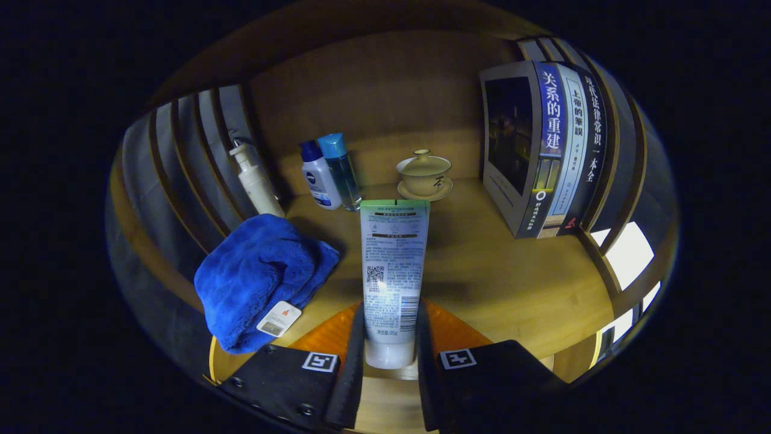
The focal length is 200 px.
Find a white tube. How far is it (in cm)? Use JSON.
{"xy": [393, 272], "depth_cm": 11.2}
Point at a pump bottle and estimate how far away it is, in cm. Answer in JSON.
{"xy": [254, 180], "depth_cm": 27.8}
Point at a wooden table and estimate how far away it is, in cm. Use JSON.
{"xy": [512, 277], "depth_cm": 17.8}
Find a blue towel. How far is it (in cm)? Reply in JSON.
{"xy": [256, 281], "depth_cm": 13.9}
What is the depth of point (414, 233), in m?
0.108
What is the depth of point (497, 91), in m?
0.172
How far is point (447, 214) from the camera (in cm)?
28.7
